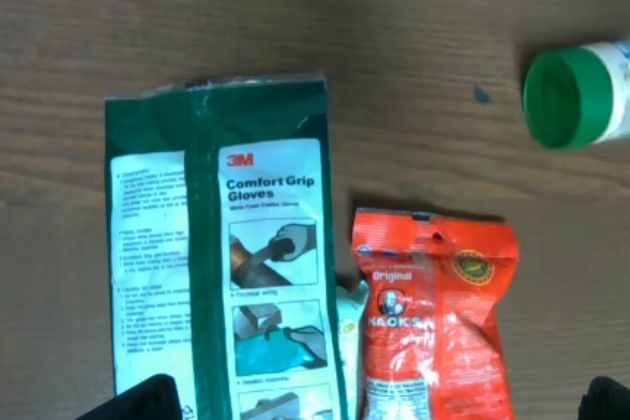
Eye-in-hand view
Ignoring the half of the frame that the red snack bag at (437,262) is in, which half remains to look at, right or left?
Left
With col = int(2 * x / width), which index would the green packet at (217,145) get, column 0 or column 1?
Column 0
